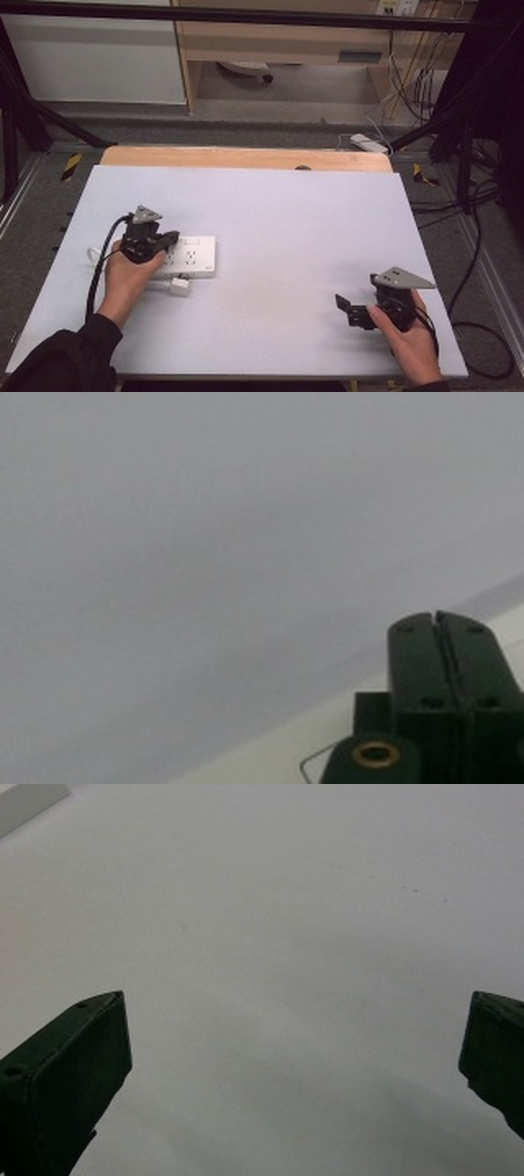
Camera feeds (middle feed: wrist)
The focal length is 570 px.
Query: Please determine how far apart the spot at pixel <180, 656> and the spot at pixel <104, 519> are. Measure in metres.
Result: about 0.053 metres
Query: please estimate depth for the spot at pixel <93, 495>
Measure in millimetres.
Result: about 185 millimetres
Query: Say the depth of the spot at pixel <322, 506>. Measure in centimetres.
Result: about 17.7 centimetres
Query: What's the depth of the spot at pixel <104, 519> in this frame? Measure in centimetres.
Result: about 18.0 centimetres
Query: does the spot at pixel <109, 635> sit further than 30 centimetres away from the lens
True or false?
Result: false
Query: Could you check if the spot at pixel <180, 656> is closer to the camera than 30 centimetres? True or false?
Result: true
